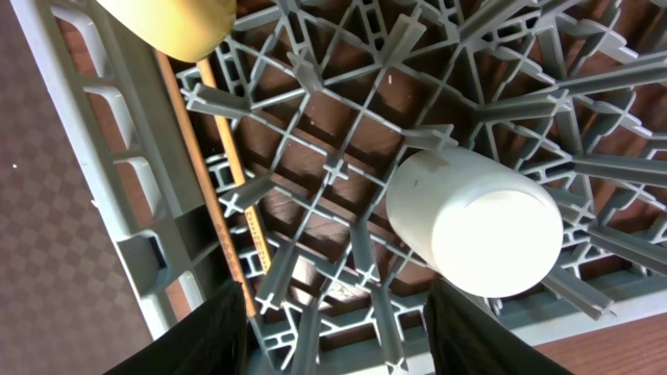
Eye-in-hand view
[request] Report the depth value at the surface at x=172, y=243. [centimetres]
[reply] about 19.0cm
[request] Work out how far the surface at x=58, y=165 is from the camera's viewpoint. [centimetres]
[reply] about 25.6cm
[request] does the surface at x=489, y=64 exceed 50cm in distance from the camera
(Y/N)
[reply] N
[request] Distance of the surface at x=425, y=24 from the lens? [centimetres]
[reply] about 22.7cm
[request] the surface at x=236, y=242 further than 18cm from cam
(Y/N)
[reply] Y
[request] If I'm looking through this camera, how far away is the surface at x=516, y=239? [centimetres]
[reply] about 14.4cm
